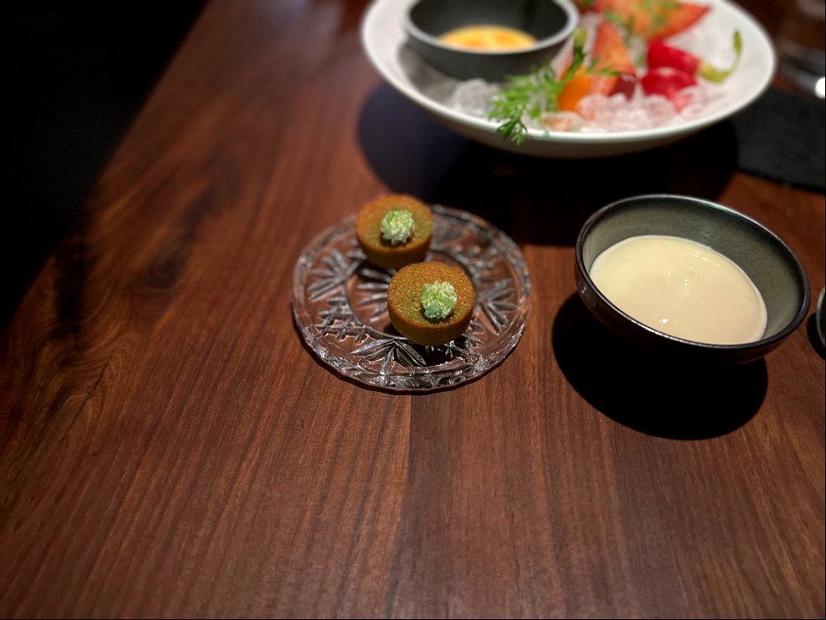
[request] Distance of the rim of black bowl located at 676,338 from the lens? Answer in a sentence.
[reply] Looking through the camera, the rim of black bowl located at 676,338 is about 0.345m away.
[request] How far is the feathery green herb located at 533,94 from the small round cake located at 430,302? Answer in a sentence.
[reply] A string stretched from the feathery green herb located at 533,94 to the small round cake located at 430,302 would measure 0.165m.
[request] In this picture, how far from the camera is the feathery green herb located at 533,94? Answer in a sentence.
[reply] The range from the camera to the feathery green herb located at 533,94 is 0.470m.
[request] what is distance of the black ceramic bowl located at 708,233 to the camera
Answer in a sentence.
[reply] The black ceramic bowl located at 708,233 is at a depth of 0.405m.
